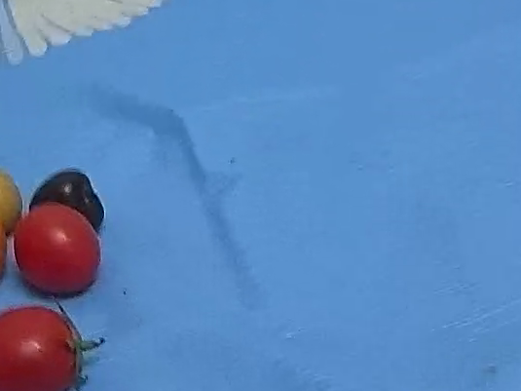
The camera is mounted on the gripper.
Verify: width of the red tomato seen at (53, 241) > 0.015 meters? Reply YES or NO.
Answer: YES.
What depth would a depth sensor at the camera report for the red tomato seen at (53, 241)?
Answer: 0.240 meters.
Estimate the real-world distance between the red tomato seen at (53, 241) and the dark fruit seen at (69, 188).
Answer: 0.032 meters.
